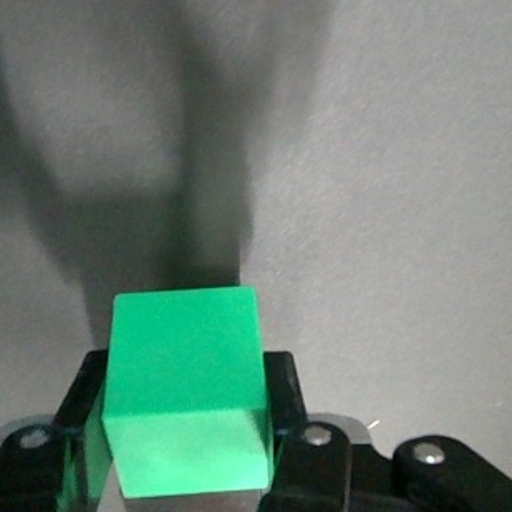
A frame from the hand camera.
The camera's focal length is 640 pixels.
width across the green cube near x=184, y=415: 3.3 centimeters
